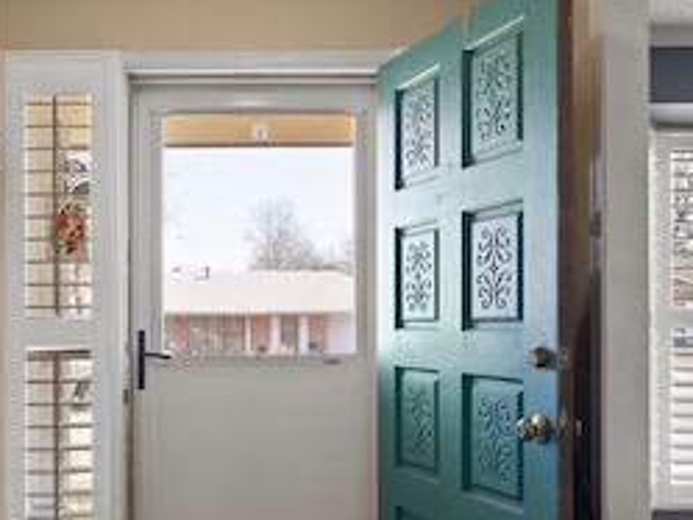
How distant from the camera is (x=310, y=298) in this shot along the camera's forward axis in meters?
3.27

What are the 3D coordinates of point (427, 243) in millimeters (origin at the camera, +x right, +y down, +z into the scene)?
(245, -46, 2742)

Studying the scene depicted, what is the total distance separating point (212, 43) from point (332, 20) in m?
0.45

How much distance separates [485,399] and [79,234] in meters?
1.54

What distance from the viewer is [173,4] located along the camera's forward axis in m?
3.13

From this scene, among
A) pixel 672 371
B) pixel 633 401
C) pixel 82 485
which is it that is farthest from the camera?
pixel 672 371

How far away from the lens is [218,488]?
3147 millimetres

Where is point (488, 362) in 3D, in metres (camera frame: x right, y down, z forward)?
(0.38, 0.29, 2.39)

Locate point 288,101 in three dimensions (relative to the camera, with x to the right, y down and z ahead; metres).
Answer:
(-0.24, -0.61, 3.31)

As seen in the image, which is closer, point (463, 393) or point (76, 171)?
point (463, 393)

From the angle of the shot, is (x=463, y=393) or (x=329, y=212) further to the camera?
(x=329, y=212)

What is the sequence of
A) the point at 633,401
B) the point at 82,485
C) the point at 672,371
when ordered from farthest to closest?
1. the point at 672,371
2. the point at 82,485
3. the point at 633,401

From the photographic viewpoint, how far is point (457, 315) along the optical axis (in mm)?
2551

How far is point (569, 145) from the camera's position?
2.19 meters

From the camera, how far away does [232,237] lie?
3.26 metres

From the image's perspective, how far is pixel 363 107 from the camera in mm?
3328

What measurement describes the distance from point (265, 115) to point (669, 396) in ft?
8.56

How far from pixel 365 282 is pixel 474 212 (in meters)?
0.85

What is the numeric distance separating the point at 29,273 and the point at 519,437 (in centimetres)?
180

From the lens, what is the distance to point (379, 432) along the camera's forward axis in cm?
301

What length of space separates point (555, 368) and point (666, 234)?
8.75ft

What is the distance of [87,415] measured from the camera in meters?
2.93

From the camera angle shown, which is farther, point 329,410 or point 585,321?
point 329,410
